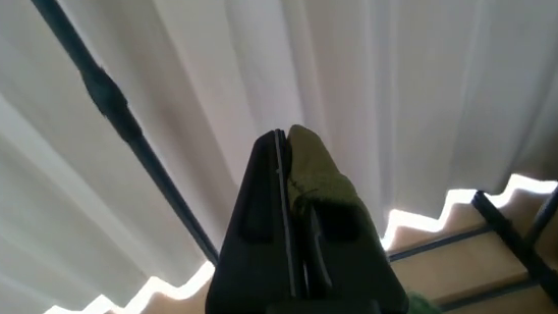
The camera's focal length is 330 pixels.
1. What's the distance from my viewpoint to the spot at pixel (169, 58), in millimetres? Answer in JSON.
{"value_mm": 582}
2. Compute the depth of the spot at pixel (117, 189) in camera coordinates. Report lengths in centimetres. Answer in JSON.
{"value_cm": 71.7}
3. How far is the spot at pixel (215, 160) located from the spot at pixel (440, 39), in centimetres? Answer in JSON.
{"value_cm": 52.0}
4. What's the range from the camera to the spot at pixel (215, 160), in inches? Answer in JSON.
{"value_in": 30.0}
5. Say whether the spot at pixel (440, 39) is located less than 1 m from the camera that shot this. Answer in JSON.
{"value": true}
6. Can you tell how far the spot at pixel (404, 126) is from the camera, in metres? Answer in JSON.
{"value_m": 0.798}
